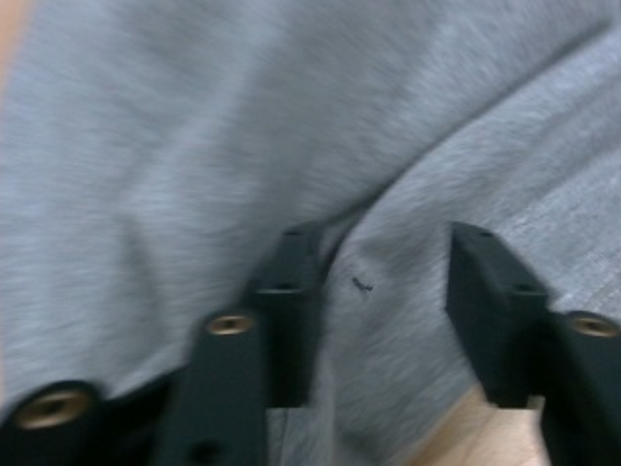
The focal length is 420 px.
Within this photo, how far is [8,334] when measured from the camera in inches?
4.91

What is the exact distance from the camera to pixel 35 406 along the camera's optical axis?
0.060 m

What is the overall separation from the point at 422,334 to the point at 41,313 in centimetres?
10.8

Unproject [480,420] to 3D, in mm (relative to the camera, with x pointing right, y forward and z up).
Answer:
(45, 108, -50)

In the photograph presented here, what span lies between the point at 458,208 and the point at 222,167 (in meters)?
0.075

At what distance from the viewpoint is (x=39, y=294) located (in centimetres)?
13.1

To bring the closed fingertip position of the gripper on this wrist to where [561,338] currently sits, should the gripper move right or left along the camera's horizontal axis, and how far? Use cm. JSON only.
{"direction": "right", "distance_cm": 2.0}

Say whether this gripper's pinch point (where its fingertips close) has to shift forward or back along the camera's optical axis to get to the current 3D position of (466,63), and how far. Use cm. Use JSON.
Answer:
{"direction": "forward", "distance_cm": 3.4}

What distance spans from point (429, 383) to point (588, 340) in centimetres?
4.4

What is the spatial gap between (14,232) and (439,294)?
0.464ft

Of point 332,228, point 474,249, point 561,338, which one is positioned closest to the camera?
point 561,338

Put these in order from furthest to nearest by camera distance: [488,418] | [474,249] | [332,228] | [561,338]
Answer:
[332,228]
[488,418]
[474,249]
[561,338]

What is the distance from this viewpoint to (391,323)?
0.109m

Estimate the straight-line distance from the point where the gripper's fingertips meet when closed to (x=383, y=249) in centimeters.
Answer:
0.9

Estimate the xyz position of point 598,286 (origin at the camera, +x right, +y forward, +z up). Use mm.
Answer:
(75, 103, -14)

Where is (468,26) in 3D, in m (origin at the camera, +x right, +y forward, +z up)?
(0.058, 0.148, 0.075)

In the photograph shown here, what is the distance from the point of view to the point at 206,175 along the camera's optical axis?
0.135 m

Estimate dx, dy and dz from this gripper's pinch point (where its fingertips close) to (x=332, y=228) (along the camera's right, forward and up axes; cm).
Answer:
(-1.2, 2.1, 0.8)

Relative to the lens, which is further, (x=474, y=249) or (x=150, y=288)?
(x=150, y=288)

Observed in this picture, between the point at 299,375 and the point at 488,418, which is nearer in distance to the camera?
the point at 299,375

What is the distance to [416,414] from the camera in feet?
0.312

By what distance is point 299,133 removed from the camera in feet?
0.463

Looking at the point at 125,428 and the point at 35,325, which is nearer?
the point at 125,428

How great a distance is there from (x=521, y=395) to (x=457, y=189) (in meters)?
0.068

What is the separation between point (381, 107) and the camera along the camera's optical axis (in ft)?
0.470

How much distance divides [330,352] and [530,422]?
0.203 feet

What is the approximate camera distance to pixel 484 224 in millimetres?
121
